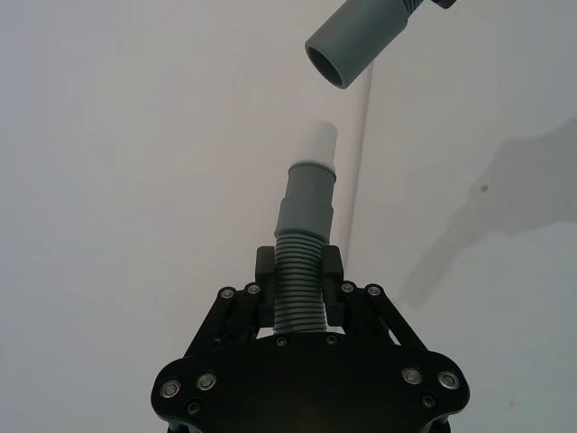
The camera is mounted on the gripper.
<question>The spot at pixel column 553, row 214 closer than the spot at pixel column 489, row 165?</question>
<answer>Yes</answer>
<question>Say the depth of the spot at pixel column 214, row 72. Answer in m.</question>
<answer>0.411 m.</answer>
<question>How far from the camera would you say the spot at pixel column 105, row 374 is? Answer in m.</question>
<answer>That's 0.316 m.</answer>
<question>Quick one: depth of the spot at pixel column 517, row 240? Answer in m.</question>
<answer>About 0.230 m from the camera.</answer>
<question>how far is the spot at pixel column 105, row 374 from the spot at pixel column 473, row 110 in real life
Answer in m.</question>
<answer>Straight line: 0.399 m.</answer>
<question>From the camera, how far is the spot at pixel column 501, row 138? Answer in m.</question>
<answer>That's 0.270 m.</answer>
<question>Estimate the camera's range to the spot at pixel column 473, row 110. Answer in m.</question>
<answer>Maybe 0.302 m.</answer>
